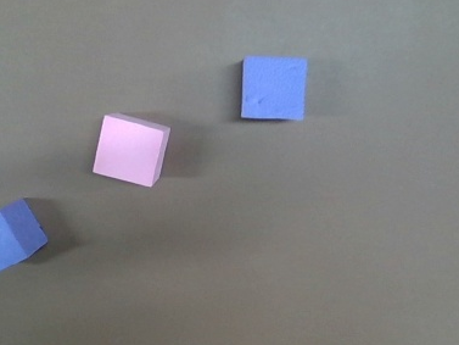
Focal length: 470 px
### If the image were flipped only top to bottom, which side of the pink block at (133,144) would the purple cube at (6,237) be on, left or right?
left

### If sunlight bounced off a mirror at the pink block at (133,144) and landed on the purple cube at (6,237), which way in the frame would the reflected light travel, right or left?
left

### Printing this photo line by line beginning at the top, would the purple cube at (6,237) start printing earlier than the pink block at (133,144)?
no

